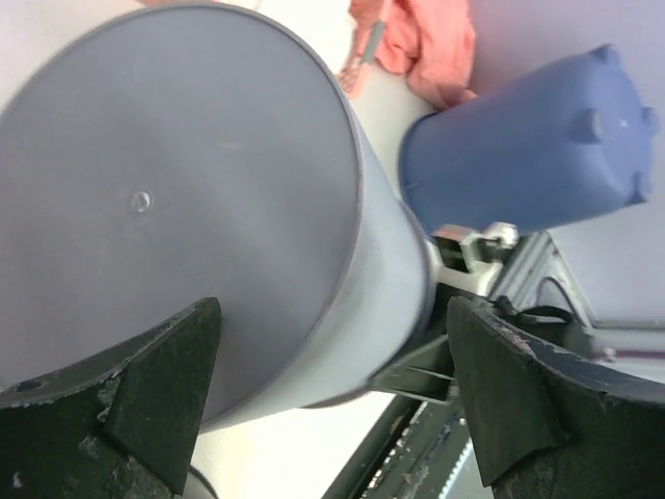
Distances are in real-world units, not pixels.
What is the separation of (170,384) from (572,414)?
0.290ft

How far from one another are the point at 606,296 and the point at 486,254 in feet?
2.112

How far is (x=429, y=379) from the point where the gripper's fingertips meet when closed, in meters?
0.220

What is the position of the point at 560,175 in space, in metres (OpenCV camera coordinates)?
(0.255, -0.085, 0.462)

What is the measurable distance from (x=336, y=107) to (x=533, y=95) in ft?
1.406

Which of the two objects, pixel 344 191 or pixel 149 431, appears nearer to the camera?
pixel 149 431

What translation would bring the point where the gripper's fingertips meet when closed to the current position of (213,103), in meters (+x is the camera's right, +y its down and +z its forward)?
(-0.046, -0.075, 0.007)

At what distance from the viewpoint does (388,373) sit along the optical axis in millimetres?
322

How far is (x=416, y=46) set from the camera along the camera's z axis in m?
0.638

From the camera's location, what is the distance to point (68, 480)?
6.6cm

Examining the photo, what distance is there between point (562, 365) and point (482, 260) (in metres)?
0.305

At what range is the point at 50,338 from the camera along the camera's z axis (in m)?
0.159

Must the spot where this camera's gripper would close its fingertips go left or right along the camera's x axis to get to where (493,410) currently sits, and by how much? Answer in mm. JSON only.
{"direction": "right", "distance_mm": 42}

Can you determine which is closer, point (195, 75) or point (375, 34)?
point (195, 75)

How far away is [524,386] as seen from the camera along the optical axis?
0.086 metres

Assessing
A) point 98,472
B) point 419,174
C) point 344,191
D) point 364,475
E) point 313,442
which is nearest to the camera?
point 98,472

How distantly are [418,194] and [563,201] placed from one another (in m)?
0.201

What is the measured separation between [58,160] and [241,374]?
11.7 centimetres

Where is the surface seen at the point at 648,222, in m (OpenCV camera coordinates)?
(0.547, -0.046, 0.707)

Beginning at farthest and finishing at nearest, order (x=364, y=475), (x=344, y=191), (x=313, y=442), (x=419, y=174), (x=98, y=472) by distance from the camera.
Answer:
1. (x=419, y=174)
2. (x=364, y=475)
3. (x=313, y=442)
4. (x=344, y=191)
5. (x=98, y=472)

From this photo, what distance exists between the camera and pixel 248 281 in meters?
0.147

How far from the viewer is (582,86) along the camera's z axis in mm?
446

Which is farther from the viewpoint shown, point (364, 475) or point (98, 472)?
point (364, 475)

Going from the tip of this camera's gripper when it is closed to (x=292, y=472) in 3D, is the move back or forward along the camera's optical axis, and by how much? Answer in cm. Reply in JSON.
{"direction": "forward", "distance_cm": 32.4}

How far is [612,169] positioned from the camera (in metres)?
0.449

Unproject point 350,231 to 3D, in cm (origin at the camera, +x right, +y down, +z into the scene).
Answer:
(0.4, -0.6, 14.1)

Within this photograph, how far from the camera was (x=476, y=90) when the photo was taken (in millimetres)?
746
